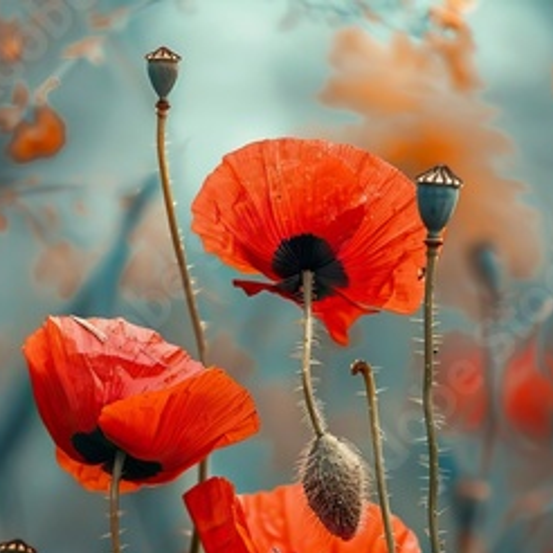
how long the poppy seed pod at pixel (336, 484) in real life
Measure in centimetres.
It's 2.5 centimetres long.
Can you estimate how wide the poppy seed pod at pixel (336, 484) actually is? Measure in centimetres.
It's about 1.5 centimetres across.
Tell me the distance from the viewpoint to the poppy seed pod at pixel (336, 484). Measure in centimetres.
Roughly 70.3 centimetres.
